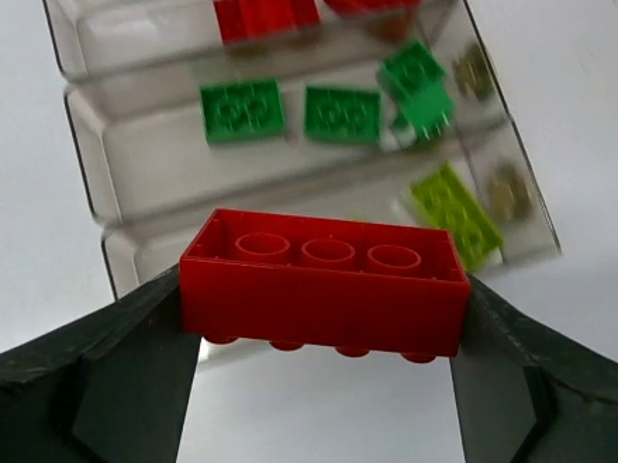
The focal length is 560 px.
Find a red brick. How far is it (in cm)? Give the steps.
Location: (325, 286)
Edges: (181, 272), (466, 298)
Span in pixels = √((466 - 181)² + (298 - 272)²) = 286 px
Actual span ≈ 6.3 cm
Depth = focal length × actual span / span in pixels = 560 × 6.3 / 286 = 12.3 cm
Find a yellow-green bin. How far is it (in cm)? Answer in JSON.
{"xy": [320, 196], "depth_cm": 34.9}
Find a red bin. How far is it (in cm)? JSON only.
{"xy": [109, 16], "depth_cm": 35.3}
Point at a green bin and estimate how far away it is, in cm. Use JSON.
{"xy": [128, 149], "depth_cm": 33.7}
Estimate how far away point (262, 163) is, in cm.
34.8
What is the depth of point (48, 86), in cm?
33.8
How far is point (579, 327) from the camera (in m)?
0.357
